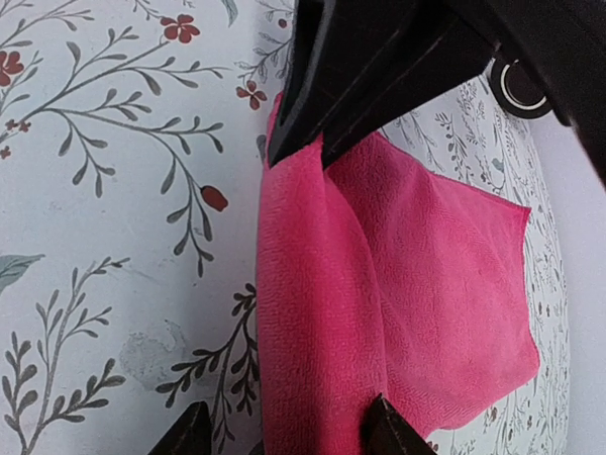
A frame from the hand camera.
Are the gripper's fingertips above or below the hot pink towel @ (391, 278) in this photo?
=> Below.
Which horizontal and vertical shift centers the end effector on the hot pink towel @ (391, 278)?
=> 1.8 inches to the right and 0.4 inches up.
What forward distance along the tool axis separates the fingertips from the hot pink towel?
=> 2.5 inches.
